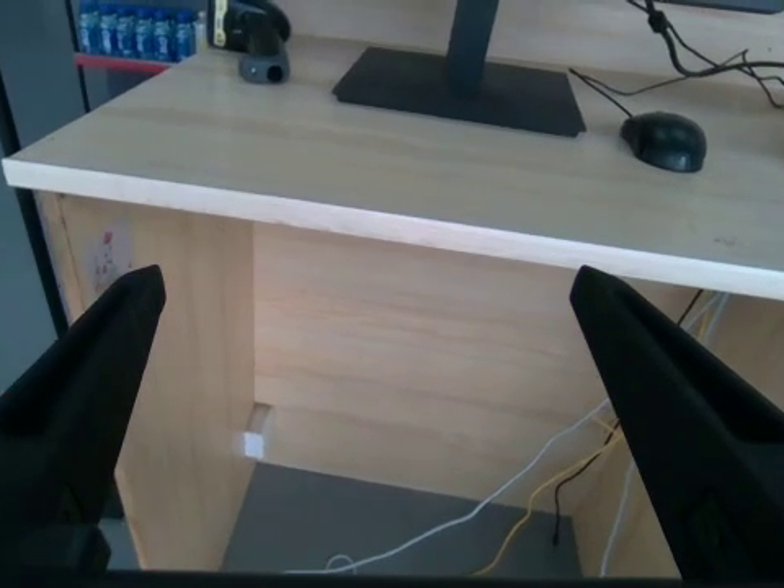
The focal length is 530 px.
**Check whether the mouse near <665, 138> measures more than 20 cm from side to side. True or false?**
False.

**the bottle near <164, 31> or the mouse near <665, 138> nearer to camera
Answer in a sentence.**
The mouse is in front.

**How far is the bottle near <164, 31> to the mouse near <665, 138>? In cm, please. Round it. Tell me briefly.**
Close to 127 cm.

